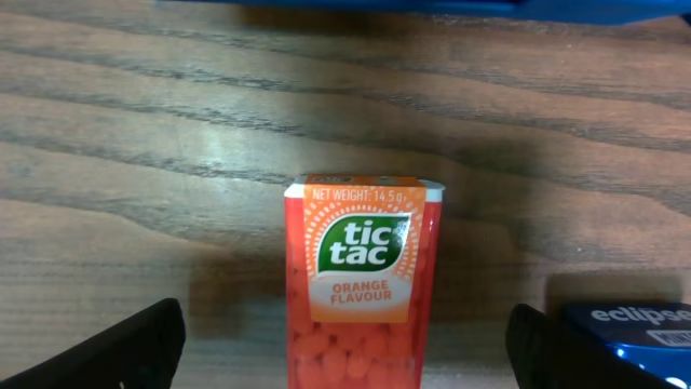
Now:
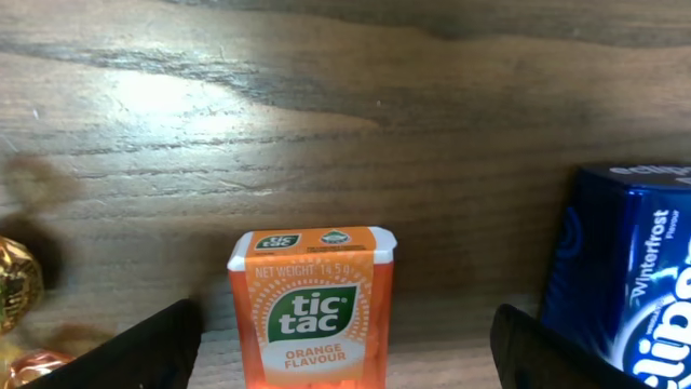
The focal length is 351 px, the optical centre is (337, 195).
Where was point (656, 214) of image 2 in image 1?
out of view
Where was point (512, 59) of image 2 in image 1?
out of view
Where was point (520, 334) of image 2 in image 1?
on the gripper
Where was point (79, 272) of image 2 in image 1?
out of view
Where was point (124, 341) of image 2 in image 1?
on the gripper
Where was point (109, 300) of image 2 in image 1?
out of view
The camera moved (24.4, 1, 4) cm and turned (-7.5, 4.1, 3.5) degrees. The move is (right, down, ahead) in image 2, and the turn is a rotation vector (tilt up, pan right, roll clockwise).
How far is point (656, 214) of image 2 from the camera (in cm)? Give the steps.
Same point in image 1: out of view, so can't triangulate
Depth ~ 7.5 cm
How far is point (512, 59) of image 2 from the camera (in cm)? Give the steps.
Same point in image 1: out of view, so can't triangulate
Depth ~ 8.7 cm
